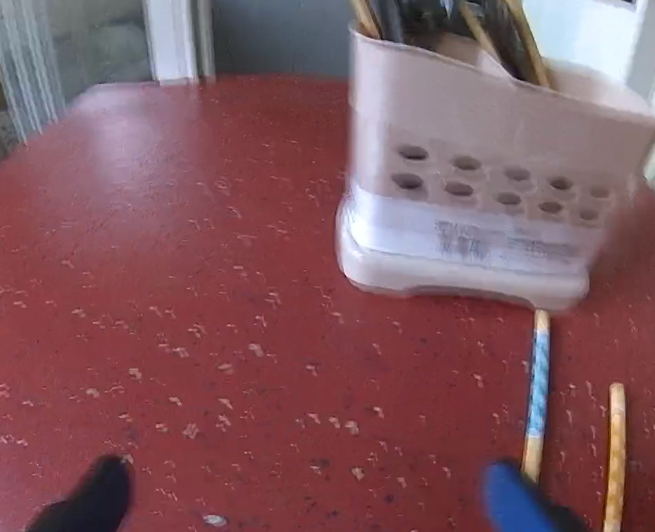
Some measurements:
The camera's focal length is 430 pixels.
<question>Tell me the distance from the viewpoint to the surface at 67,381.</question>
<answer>183 mm</answer>
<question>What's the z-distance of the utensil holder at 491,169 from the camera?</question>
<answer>180 mm</answer>
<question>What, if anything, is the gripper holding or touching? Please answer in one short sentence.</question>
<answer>The gripper does not appear to be holding anything.</answer>
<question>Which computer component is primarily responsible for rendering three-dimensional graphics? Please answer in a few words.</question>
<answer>The graphics processing unit (GPU)</answer>
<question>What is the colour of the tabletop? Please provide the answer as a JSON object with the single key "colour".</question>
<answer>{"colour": "red"}</answer>
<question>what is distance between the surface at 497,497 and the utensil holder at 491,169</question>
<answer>139 mm</answer>
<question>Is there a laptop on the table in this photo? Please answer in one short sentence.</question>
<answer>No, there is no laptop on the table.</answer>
